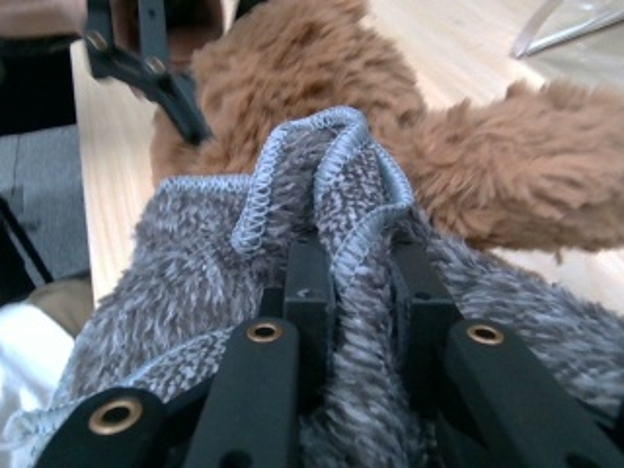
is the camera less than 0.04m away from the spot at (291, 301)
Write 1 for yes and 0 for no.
0
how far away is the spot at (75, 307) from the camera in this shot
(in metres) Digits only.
0.320
